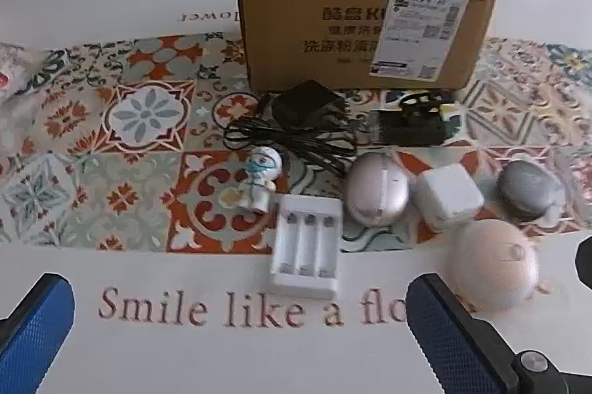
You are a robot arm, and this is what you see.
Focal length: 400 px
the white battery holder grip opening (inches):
1.9
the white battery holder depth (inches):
11.2
